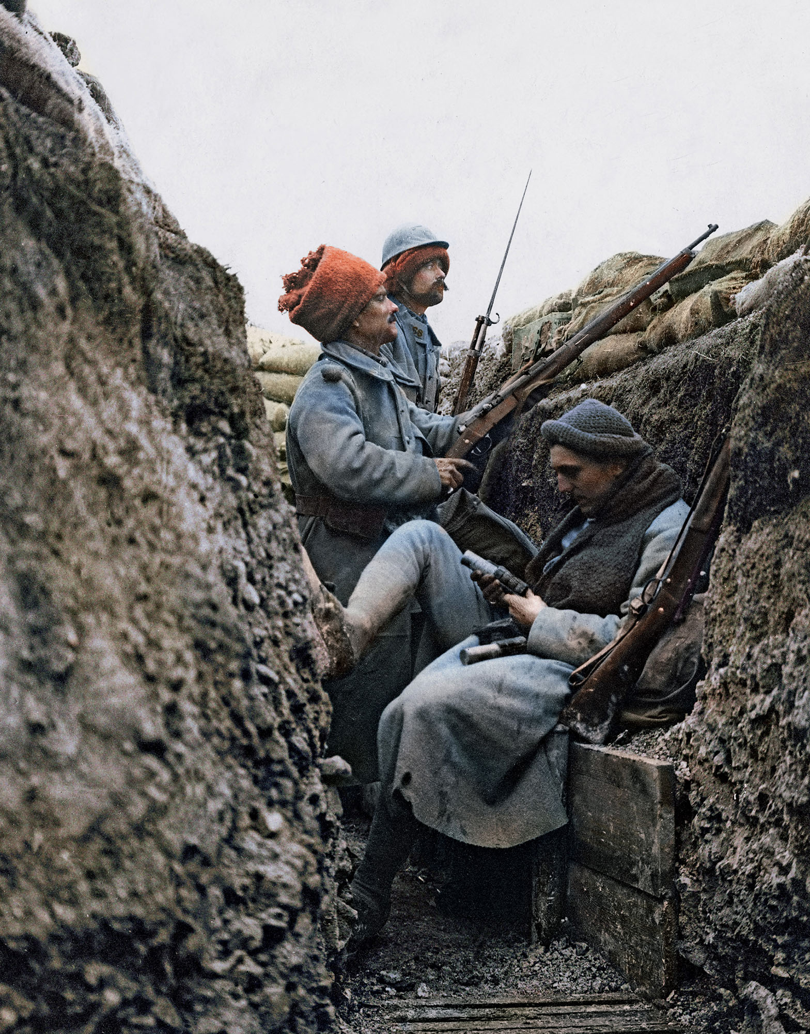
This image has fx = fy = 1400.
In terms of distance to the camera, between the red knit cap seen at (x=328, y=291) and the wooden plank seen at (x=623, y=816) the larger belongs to the red knit cap.
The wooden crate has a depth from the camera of 3.16 m.
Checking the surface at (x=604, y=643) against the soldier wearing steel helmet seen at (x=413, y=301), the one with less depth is the surface at (x=604, y=643).
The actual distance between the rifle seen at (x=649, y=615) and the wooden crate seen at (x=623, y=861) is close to 0.57 m.
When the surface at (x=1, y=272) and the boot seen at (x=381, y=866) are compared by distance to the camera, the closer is the surface at (x=1, y=272).
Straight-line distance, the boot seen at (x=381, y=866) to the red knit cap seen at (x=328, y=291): 1.61 m.
